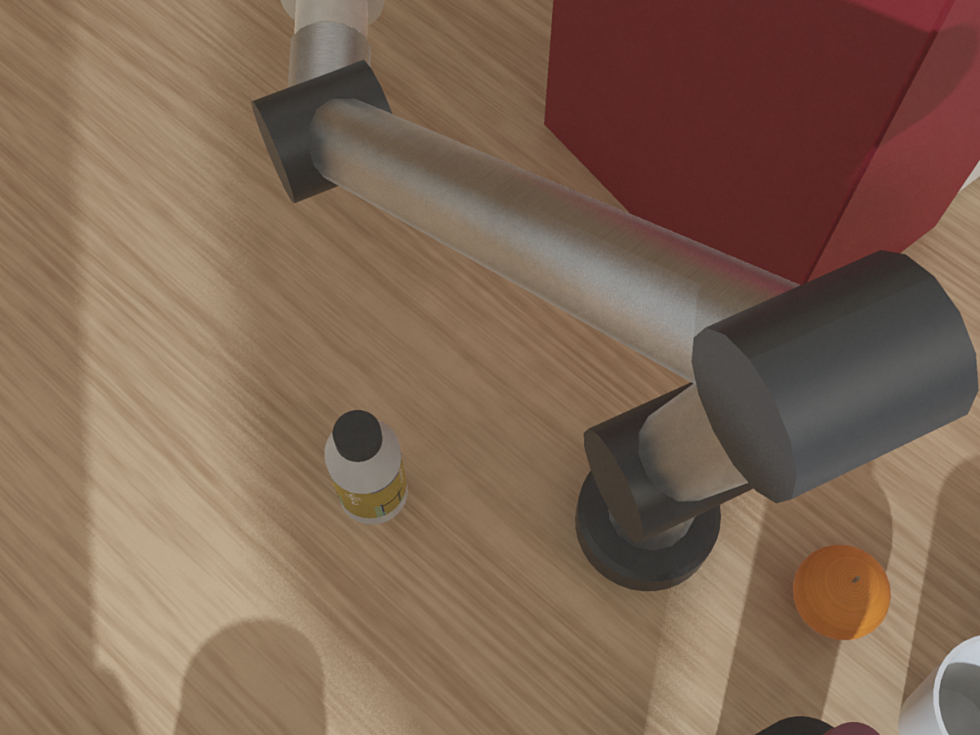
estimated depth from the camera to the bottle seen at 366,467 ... 731mm
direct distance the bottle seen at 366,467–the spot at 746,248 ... 302mm
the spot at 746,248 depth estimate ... 804mm
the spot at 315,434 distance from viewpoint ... 843mm
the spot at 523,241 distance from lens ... 571mm
